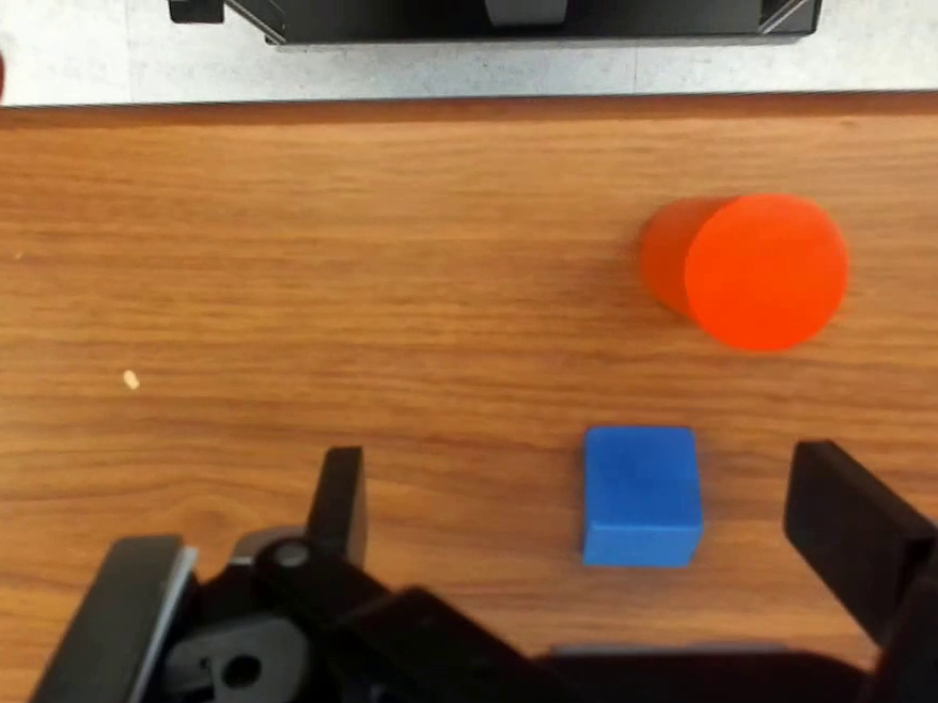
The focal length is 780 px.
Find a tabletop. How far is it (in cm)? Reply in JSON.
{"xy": [405, 245], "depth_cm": 21.6}
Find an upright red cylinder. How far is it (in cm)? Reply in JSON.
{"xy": [767, 271], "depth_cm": 14.7}
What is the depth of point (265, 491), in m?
0.235
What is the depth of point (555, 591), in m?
0.228
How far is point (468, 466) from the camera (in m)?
0.225
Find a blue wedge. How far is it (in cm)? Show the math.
Location: (642, 495)
Edge pixels: (642, 426), (642, 566)
Apparent span = 566 − 426 = 140 px
Actual span ≈ 3.8 cm
Depth = focal length × actual span / apparent span = 780 × 3.8 / 140 = 21.2 cm
